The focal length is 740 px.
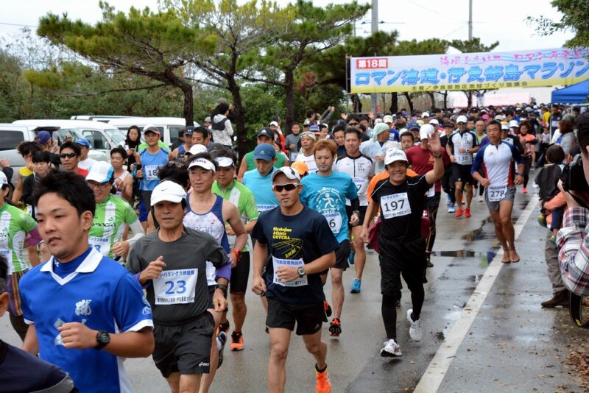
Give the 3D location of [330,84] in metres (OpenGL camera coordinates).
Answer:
(1.72, 5.42, -35.84)

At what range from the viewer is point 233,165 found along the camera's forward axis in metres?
6.84

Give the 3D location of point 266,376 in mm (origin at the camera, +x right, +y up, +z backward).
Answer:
(-239, -1520, -6270)

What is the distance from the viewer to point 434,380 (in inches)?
238

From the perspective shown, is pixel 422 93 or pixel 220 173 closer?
pixel 220 173

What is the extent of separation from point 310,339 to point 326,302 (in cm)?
187

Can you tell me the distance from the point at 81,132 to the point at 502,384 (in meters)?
15.2

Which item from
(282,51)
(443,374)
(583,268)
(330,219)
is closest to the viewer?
(583,268)

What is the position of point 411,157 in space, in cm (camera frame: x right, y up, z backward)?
(171, 57, -1091)

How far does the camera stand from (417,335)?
23.1ft

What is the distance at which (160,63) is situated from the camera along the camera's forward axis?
19125 millimetres

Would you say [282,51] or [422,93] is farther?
[422,93]

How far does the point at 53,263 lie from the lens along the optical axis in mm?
3184

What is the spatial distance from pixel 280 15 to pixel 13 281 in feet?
54.1

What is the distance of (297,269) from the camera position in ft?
17.7

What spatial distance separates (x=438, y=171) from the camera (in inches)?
272

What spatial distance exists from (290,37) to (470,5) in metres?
37.9

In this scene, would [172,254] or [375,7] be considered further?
[375,7]

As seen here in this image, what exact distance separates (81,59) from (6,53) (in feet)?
58.2

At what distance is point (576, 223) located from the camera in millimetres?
2709

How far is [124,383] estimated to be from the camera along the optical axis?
10.9 ft

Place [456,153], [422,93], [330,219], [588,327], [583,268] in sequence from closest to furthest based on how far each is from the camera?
[583,268] → [588,327] → [330,219] → [456,153] → [422,93]

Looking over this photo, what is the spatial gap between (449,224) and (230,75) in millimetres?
10092
